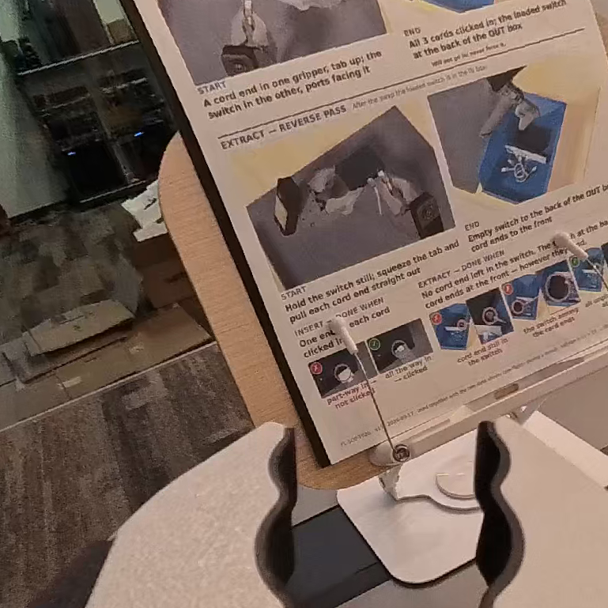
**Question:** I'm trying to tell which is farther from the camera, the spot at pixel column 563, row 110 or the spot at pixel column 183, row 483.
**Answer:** spot at pixel column 563, row 110

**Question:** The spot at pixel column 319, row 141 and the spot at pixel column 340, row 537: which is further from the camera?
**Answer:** spot at pixel column 340, row 537

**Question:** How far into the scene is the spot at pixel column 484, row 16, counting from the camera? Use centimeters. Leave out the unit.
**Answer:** 45.6

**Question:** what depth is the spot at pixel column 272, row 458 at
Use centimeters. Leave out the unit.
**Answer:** 11.1

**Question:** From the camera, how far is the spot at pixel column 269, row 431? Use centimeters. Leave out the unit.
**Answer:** 12.1

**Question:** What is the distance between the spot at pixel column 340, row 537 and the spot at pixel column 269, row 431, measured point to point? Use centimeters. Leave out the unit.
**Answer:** 45.7

